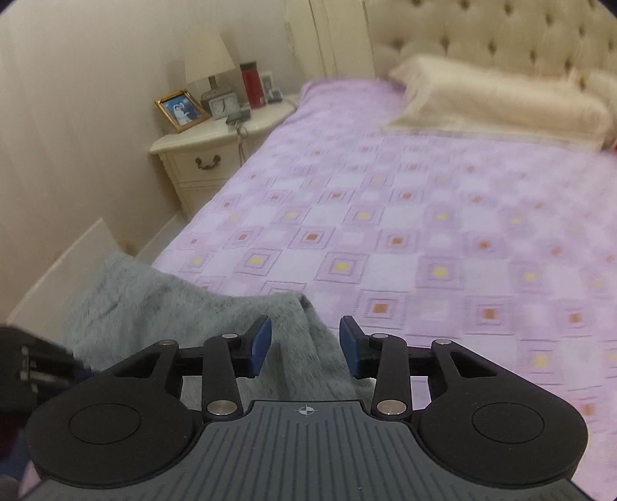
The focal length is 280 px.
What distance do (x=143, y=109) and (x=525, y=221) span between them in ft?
4.037

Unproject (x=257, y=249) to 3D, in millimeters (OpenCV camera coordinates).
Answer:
(-55, -8, 325)

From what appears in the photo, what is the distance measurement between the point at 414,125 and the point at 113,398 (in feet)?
2.057

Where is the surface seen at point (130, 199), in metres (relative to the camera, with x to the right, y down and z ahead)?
(-0.672, -0.219, 0.936)

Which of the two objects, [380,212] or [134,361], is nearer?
[134,361]

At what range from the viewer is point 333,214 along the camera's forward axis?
13.61 inches

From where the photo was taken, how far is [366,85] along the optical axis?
2.792 ft

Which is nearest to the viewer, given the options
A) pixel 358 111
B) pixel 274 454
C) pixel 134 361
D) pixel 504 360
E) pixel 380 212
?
pixel 274 454

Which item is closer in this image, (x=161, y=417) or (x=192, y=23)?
(x=161, y=417)

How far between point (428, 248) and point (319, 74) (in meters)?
0.934

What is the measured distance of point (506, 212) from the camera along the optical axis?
282 millimetres

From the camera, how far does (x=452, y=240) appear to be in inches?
10.61

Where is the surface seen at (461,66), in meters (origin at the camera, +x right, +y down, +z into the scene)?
(0.436, -0.537, 0.590)

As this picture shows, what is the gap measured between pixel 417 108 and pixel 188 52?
0.985 m

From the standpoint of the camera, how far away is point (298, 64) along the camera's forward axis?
2.999ft

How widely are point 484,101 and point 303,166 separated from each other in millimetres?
430

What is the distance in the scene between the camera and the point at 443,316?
0.686 feet

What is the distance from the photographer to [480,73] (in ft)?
1.832

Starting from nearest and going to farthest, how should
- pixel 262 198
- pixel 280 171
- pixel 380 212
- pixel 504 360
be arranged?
pixel 504 360
pixel 380 212
pixel 262 198
pixel 280 171

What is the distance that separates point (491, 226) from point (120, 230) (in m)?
1.109

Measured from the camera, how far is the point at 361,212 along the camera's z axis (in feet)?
1.099

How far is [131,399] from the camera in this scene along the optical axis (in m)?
0.052

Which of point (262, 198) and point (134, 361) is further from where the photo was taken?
point (262, 198)
